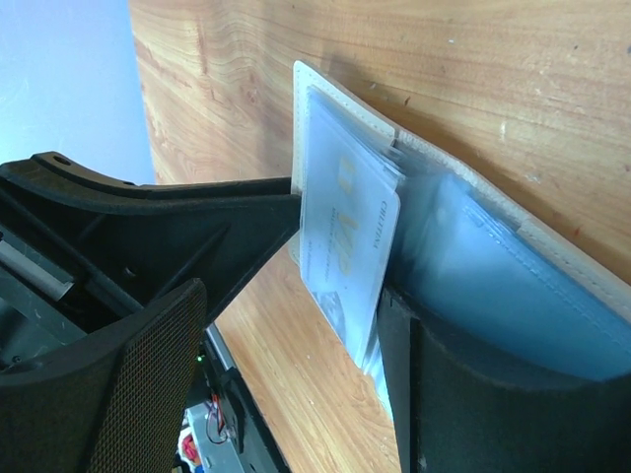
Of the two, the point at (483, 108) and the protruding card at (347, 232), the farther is the protruding card at (347, 232).
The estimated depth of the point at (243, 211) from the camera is 0.183 m.
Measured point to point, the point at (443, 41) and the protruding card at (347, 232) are 0.063 m apart.
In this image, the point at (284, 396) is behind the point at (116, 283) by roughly 0.137 m.
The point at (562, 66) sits 0.086 m from the camera.
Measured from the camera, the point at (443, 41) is 0.110 m away.
